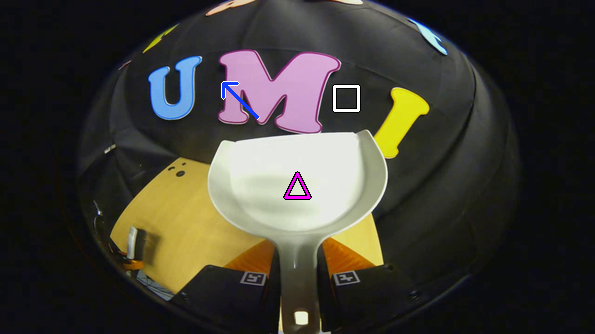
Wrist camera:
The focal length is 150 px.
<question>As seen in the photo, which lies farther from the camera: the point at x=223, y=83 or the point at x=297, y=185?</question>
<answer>Farther: the point at x=223, y=83</answer>
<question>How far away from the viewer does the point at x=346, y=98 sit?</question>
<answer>Roughly 38.0 cm.</answer>
